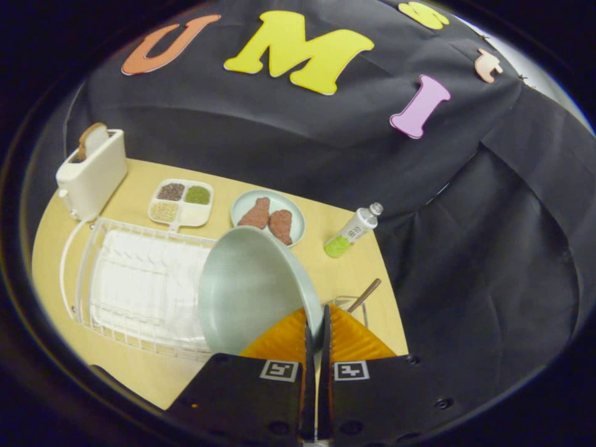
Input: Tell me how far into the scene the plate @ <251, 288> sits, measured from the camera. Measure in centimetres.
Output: Its depth is about 19.0 cm.
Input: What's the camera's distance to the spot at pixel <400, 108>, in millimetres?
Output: Somewhere near 499 mm.
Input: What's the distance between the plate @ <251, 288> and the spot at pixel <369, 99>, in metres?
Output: Around 0.658 m, point to point.
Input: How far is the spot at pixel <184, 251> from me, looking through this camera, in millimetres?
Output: Depth: 384 mm.
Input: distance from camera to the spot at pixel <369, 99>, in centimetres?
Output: It's 48.3 cm away.
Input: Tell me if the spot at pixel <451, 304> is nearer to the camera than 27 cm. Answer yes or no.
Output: no
